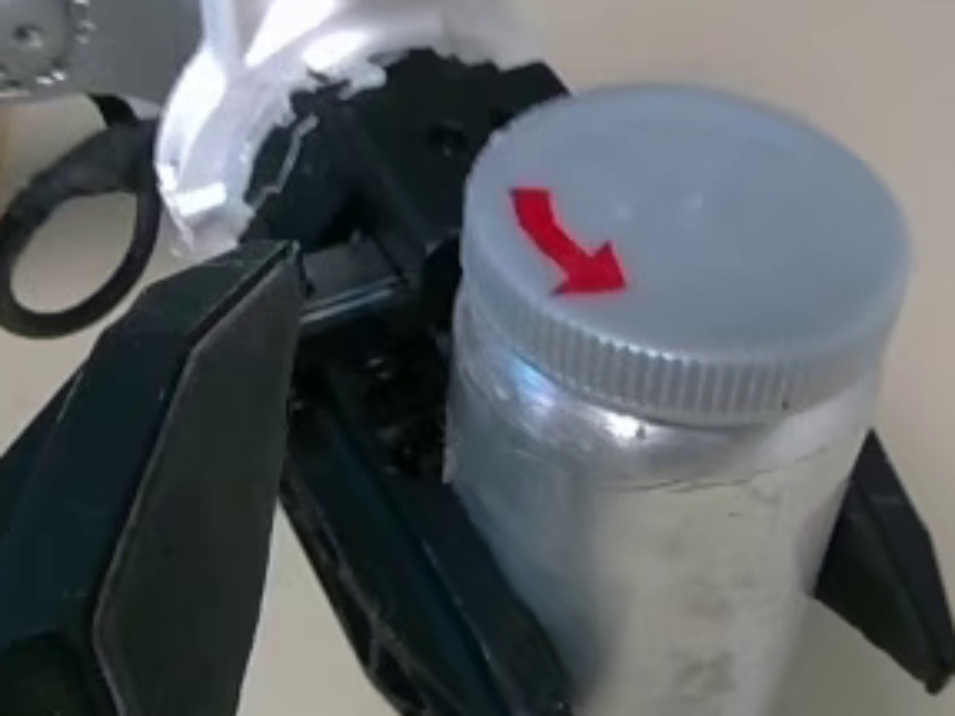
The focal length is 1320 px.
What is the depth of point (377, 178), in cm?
19.7
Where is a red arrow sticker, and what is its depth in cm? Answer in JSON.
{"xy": [583, 271], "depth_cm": 14.3}
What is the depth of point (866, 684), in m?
0.290
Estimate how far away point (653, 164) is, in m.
0.159
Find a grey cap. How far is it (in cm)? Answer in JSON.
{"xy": [680, 248], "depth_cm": 14.7}
